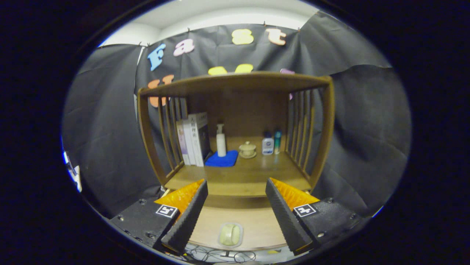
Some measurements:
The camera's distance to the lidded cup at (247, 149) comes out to 55.9cm.
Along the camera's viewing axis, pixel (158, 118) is 90.5cm out.
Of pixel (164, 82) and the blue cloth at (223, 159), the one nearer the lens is the blue cloth at (223, 159).
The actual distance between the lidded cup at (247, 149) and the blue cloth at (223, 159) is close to 12.9cm.
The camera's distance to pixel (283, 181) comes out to 37.5cm.
